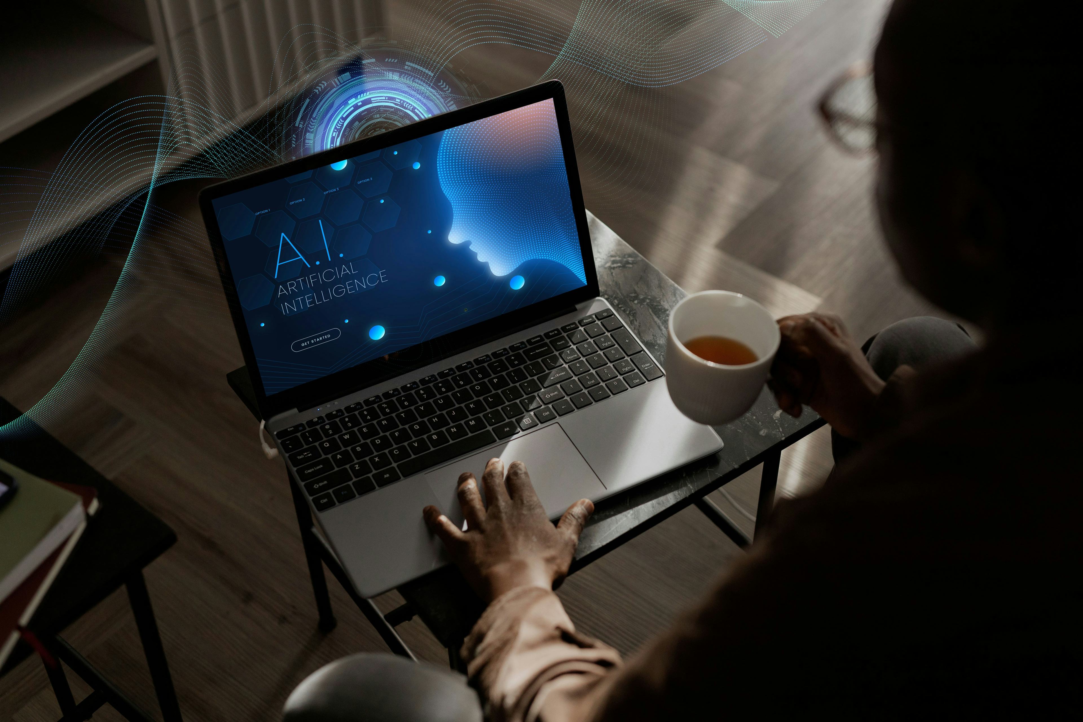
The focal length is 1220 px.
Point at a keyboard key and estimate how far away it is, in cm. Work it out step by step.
Pixel: (446, 453)
Opposite edges: (399, 470), (493, 435)
Span in pixels = √((493 - 399)² + (470 - 435)²) = 100 px
True span ≈ 9.1 cm
Distance = focal length · true span / span in pixels = 1220 · 9.1 / 100 = 111.0 cm
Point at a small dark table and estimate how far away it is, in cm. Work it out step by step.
Pixel: (612, 512)
Opposite edges: (322, 620), (764, 391)
Span in pixels = √((764 - 322)² + (620 - 391)²) = 498 px
True span ≈ 46.6 cm
Distance = focal length · true span / span in pixels = 1220 · 46.6 / 498 = 114.2 cm
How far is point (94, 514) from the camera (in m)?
1.011
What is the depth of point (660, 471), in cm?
110.1
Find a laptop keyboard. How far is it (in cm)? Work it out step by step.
Pixel: (464, 409)
Opposite edges: (295, 471), (636, 344)
Span in pixels = √((636 - 295)² + (471 - 344)²) = 364 px
True span ≈ 33.9 cm
Distance = focal length · true span / span in pixels = 1220 · 33.9 / 364 = 113.6 cm
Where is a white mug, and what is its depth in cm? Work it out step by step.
Pixel: (710, 377)
Opposite edges: (703, 422), (732, 292)
Span in pixels = √((732 - 703)² + (422 - 292)²) = 133 px
True span ≈ 11.2 cm
Distance = focal length · true span / span in pixels = 1220 · 11.2 / 133 = 102.7 cm
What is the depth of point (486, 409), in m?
1.141
